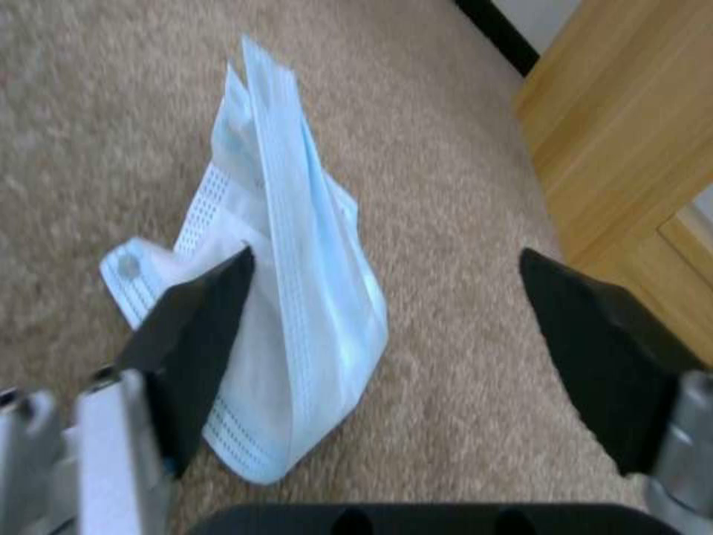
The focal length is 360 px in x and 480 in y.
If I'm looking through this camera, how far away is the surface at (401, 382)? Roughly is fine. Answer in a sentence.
The estimated depth of the surface at (401, 382) from the camera is 6 inches.
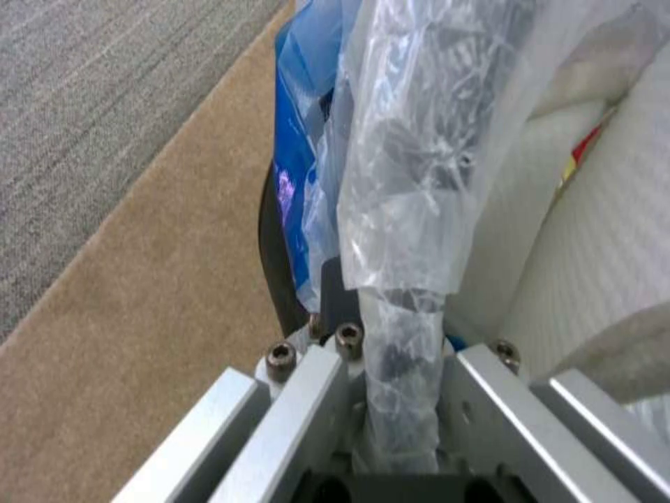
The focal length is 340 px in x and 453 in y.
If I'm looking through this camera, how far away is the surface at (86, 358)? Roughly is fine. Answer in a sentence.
The estimated depth of the surface at (86, 358) from the camera is 15 inches.
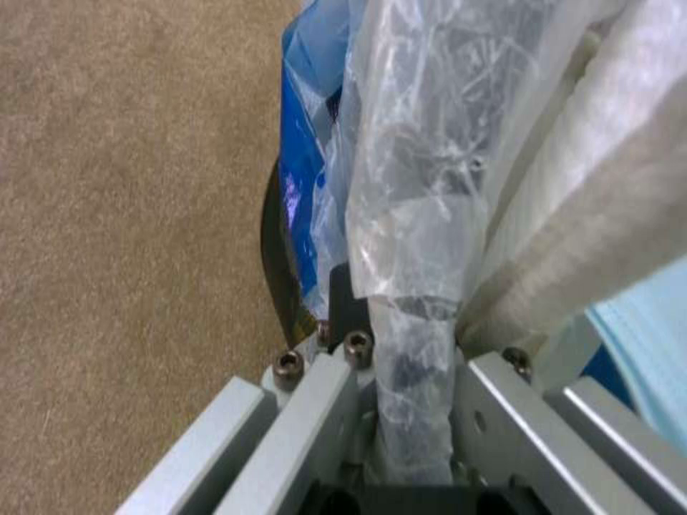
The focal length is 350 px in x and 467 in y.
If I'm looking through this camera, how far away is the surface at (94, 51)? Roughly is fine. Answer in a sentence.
The estimated depth of the surface at (94, 51) from the camera is 15 inches.
